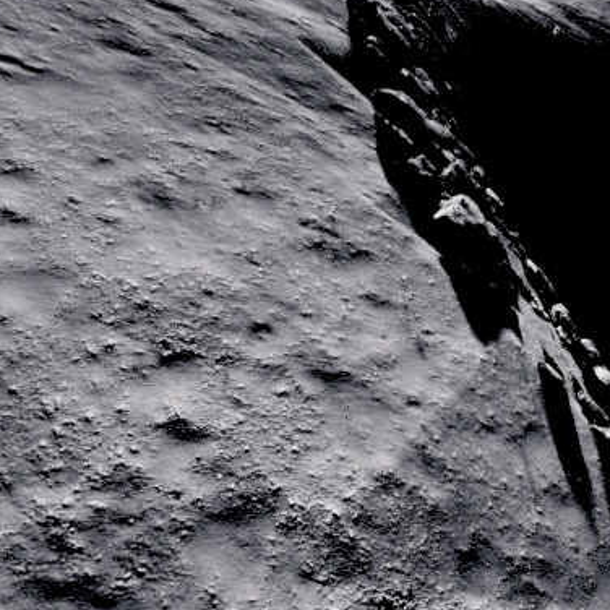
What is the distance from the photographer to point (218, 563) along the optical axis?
217 inches

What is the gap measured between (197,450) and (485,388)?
4.91 meters

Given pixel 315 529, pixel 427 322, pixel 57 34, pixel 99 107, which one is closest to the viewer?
pixel 315 529

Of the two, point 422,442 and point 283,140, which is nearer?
point 422,442

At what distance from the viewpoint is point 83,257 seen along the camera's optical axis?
7.49 meters

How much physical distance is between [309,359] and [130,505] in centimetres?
312

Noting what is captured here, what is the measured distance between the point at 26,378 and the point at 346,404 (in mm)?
4004

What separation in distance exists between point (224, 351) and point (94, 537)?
2769mm

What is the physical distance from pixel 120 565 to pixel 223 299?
3764 mm

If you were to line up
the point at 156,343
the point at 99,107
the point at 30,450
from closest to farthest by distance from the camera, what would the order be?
the point at 30,450, the point at 156,343, the point at 99,107

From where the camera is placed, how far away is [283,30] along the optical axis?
1475cm

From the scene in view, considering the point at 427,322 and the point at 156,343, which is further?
the point at 427,322

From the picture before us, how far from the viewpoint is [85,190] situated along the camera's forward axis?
833cm

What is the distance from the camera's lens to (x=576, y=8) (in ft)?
195

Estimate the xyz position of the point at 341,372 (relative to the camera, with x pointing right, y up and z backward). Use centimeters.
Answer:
(55, -98, -773)

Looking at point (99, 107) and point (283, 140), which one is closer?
point (99, 107)

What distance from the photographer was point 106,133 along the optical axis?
30.8 feet

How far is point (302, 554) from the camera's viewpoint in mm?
5841

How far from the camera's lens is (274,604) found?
543 centimetres

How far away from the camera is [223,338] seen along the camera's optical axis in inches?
292

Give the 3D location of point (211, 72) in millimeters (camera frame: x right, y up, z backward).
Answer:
(-2159, 5441, -11943)

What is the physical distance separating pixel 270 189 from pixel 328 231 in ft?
4.62

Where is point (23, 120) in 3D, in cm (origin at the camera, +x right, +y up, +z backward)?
(-484, 319, -890)
